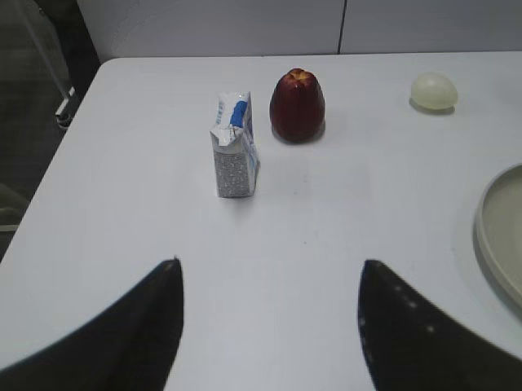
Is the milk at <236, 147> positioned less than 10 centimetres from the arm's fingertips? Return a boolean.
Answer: false
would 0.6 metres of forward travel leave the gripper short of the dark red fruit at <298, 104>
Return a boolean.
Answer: false
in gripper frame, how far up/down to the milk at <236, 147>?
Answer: It's 2.4 centimetres down.
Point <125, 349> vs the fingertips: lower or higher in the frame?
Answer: In the frame, point <125, 349> appears lower than the fingertips.
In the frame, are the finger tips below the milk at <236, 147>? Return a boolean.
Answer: True.
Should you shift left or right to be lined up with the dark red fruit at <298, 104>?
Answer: From what I can see, right.
